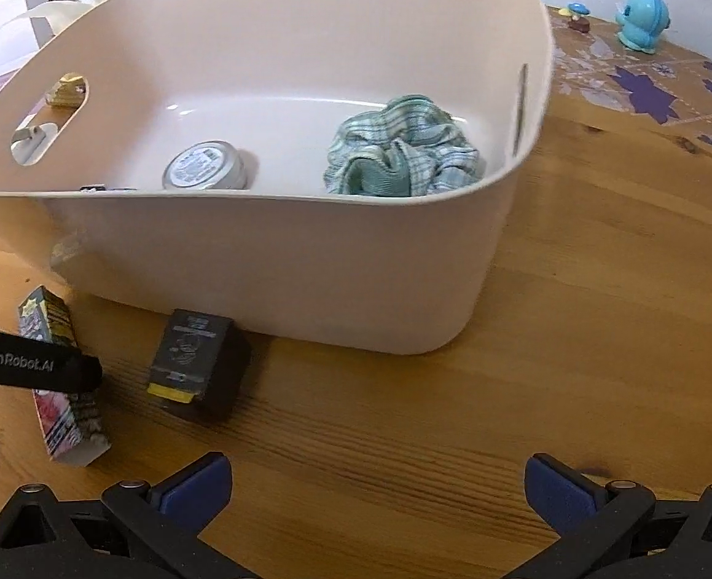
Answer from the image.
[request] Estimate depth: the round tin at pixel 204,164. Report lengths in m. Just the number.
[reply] 0.26
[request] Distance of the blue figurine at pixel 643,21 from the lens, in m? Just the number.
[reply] 0.33
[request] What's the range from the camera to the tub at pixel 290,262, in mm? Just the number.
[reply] 142
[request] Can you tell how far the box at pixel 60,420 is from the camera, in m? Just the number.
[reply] 0.18
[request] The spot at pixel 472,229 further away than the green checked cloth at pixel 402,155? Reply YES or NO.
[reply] NO
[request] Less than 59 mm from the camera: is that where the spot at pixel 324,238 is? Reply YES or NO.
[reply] NO
